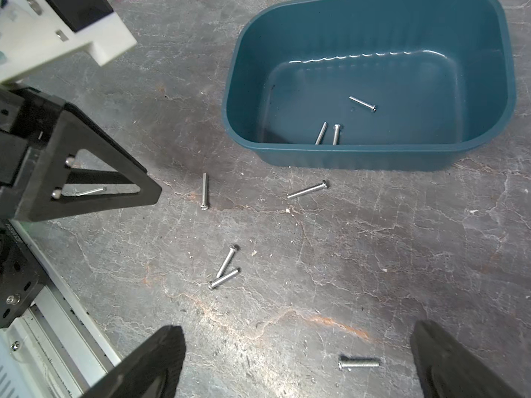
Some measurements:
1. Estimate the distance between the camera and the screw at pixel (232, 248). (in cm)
26.4 cm.
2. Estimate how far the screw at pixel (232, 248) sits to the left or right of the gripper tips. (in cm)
Left by 7.1 cm.
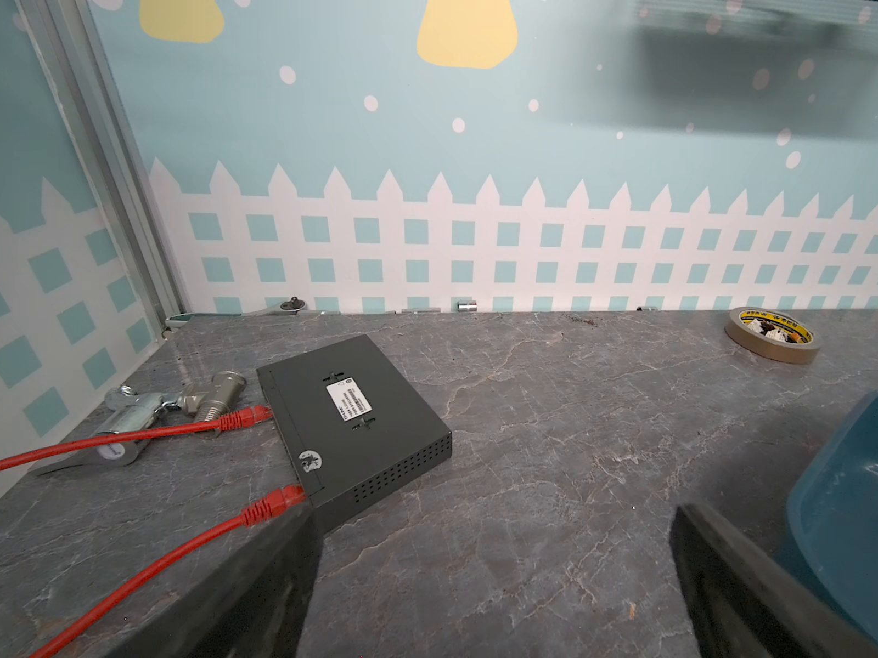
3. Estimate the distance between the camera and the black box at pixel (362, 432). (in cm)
25.9 cm.
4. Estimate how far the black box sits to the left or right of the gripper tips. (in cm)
Left by 9.0 cm.
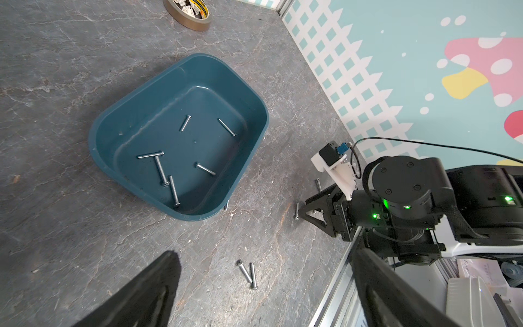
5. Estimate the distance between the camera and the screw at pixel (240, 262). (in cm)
27.7 cm.
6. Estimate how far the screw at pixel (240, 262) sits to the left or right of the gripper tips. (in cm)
Left by 3.5 cm.
